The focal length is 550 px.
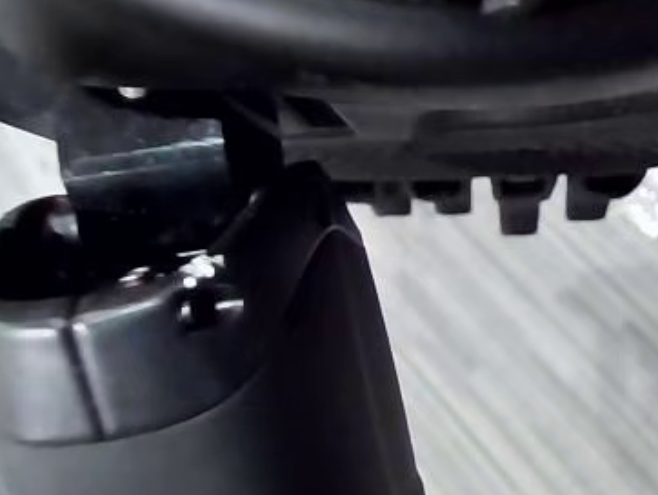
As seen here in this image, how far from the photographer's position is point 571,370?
2.279ft

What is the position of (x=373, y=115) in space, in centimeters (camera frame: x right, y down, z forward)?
(0.5, -1.5, 6.3)

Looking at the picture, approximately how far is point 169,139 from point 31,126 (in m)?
0.020

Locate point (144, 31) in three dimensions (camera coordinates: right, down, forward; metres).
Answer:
(-0.016, -0.019, 0.053)

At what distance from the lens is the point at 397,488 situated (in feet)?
0.257

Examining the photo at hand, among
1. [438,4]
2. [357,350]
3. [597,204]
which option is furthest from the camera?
[597,204]

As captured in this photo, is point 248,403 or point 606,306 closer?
point 248,403

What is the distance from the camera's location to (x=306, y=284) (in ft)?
0.216

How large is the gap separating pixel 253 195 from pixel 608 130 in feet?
0.148

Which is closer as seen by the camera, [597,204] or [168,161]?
[168,161]

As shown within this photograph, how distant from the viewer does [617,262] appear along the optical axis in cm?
62.2

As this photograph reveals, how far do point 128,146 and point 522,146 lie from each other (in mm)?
48

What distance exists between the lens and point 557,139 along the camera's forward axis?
7.0 cm

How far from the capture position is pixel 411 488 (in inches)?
3.34

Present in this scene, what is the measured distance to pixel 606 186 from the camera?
9.4cm

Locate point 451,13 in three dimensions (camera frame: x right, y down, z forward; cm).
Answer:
(1.1, -2.1, 4.8)

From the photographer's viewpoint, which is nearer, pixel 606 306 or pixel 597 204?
pixel 597 204

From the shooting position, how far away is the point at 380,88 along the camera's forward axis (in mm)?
55

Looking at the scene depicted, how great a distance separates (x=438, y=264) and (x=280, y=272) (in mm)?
745

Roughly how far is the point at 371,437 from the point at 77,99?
0.053m

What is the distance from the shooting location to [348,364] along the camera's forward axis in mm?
69

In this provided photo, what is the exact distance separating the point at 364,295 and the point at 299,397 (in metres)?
0.020

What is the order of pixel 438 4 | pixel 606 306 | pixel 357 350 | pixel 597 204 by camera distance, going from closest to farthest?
pixel 438 4, pixel 357 350, pixel 597 204, pixel 606 306
